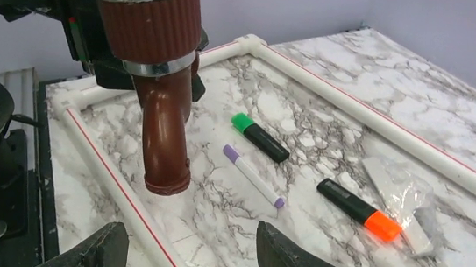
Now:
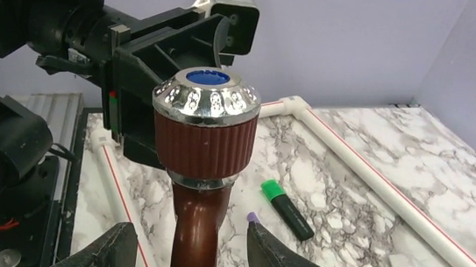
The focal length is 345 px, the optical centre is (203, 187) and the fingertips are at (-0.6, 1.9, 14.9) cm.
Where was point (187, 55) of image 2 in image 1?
out of view
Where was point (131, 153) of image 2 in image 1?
[103, 78]
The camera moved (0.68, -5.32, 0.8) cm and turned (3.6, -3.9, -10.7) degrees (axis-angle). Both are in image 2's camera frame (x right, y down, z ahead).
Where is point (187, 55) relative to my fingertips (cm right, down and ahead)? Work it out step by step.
Same point in image 1: out of view, so can't triangulate
Depth by eye ~ 22.0 cm
Right of the camera = (x - centre x) * depth / focal length = (187 - 203) * 22.0 / 345 = -1.0 cm
Down from the camera = (y - centre y) * depth / focal length = (55 - 187) * 22.0 / 345 = -8.4 cm
From the fingertips = (right, down, depth) - fingertips = (-1.0, -8.4, 22.0) - (-0.6, 1.9, 14.9) = (-0.4, -10.3, 7.1) cm
Between the fingers? no
